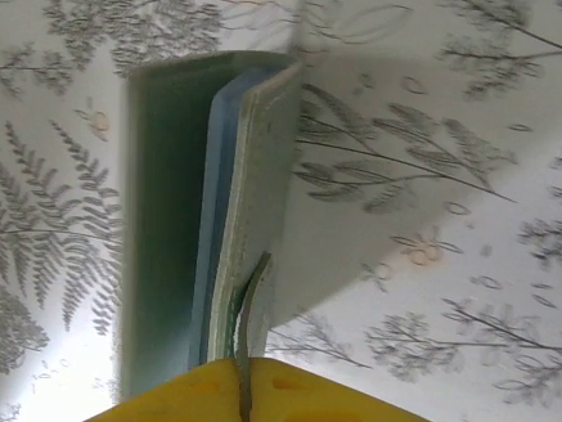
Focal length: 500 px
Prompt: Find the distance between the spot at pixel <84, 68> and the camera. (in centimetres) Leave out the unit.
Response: 18.8

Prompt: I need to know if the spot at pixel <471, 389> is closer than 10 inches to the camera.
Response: yes

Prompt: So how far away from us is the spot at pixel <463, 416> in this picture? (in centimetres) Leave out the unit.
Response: 16.6

